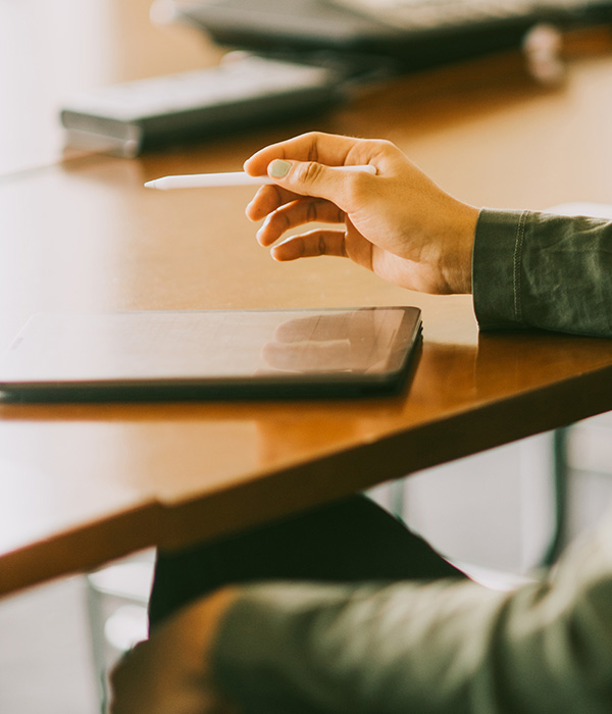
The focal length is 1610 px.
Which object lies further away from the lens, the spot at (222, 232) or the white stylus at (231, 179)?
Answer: the spot at (222, 232)
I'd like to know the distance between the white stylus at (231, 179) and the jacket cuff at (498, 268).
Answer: 7.7 inches
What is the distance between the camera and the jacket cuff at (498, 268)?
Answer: 43.6 inches
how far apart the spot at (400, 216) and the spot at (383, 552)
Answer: 10.2 inches
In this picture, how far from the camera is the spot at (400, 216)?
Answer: 43.7 inches
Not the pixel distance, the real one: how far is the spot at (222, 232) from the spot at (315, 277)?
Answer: 6.4 inches
